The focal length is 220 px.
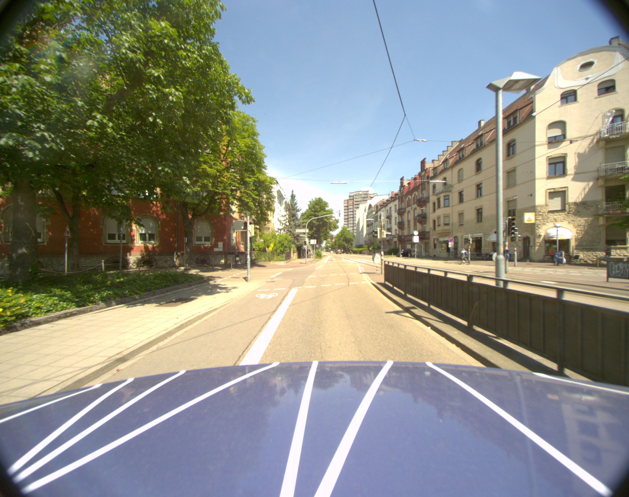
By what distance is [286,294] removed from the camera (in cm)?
911

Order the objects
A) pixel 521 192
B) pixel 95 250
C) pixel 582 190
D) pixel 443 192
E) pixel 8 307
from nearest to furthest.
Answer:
1. pixel 8 307
2. pixel 95 250
3. pixel 582 190
4. pixel 521 192
5. pixel 443 192

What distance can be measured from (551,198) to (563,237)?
4254 mm

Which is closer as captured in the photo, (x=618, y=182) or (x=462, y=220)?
(x=618, y=182)

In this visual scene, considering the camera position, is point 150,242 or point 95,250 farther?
point 150,242

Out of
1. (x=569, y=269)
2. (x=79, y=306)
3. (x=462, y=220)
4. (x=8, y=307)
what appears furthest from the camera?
(x=462, y=220)

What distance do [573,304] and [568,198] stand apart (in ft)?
75.4

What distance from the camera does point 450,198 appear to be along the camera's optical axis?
120 feet

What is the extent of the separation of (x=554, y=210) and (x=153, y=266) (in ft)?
127

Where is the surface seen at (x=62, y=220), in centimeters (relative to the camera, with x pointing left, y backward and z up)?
(1833, -1596, 217)

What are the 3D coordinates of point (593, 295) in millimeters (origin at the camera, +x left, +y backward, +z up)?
(-10323, -8210, -1673)

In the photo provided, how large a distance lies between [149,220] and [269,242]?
13933 mm

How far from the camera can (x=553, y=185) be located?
2202 centimetres

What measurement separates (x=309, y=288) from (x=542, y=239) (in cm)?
2639

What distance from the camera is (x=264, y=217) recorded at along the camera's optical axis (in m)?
20.8

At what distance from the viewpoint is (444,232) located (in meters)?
37.3

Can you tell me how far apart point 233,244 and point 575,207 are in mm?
33868

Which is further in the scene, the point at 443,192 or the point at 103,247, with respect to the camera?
the point at 443,192

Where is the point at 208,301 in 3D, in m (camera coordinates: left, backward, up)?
(3.78, -7.76, -1.76)

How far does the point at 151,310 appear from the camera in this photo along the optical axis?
641 cm

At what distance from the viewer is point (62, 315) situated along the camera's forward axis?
4914mm

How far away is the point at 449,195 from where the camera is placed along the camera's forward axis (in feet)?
121

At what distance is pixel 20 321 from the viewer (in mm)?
4226
